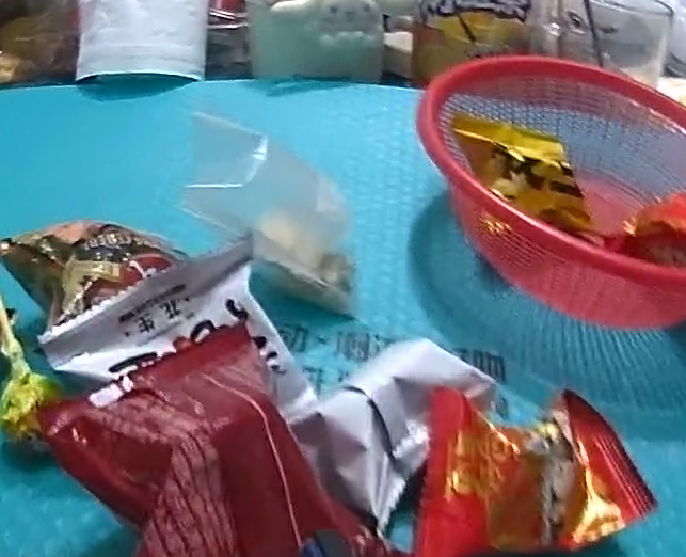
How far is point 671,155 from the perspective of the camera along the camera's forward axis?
33.3cm

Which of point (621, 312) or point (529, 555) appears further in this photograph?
point (621, 312)

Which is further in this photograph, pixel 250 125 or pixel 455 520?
pixel 250 125

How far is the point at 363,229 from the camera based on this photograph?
0.320 metres

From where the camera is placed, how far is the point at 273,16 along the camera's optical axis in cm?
38.7

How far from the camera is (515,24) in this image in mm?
401

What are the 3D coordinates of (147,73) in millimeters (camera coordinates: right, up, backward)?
(-121, 139, -408)

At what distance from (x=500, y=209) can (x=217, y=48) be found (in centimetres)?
29.8

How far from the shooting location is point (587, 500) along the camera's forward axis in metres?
0.188

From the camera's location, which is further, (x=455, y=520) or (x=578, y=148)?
(x=578, y=148)

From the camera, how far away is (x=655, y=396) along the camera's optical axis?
0.813ft

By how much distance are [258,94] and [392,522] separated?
294 mm

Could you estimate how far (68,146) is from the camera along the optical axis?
1.213ft

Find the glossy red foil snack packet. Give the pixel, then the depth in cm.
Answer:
[214, 550], 12.6 cm

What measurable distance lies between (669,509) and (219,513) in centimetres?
16.6

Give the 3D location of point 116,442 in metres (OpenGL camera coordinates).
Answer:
(-0.049, -0.036, -0.134)

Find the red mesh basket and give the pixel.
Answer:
[604,187]

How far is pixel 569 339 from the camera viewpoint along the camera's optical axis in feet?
0.888

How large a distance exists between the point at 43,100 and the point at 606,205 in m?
0.372
